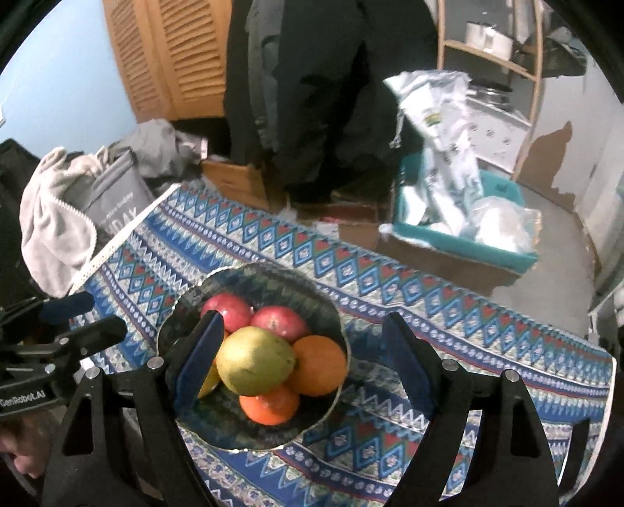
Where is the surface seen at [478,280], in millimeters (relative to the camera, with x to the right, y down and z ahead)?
(395, 64, 431)

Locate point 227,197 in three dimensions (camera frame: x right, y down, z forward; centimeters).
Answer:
(-31.0, -23.1, 96.6)

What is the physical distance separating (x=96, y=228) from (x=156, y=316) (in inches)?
13.94

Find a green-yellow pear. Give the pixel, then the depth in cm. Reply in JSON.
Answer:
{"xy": [254, 361], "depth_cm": 17.7}

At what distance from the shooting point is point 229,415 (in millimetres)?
239

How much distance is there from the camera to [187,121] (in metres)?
0.835

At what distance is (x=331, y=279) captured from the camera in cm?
34.1

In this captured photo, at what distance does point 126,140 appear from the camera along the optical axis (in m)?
0.646

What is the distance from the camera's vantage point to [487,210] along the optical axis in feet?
1.267

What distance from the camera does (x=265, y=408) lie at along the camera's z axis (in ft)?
0.663

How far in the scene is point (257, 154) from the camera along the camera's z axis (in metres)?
0.605

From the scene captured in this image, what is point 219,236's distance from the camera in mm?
419

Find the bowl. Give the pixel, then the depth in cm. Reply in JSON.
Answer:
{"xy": [273, 273], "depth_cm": 36.1}

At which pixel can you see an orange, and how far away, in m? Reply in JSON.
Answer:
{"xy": [320, 365], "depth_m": 0.200}

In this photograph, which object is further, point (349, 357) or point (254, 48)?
point (254, 48)

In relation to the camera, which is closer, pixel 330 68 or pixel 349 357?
pixel 349 357

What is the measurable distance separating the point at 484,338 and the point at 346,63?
524 mm

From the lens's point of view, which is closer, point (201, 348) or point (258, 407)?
point (201, 348)

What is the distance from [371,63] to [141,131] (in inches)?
31.32

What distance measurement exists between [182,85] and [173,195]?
47.7cm
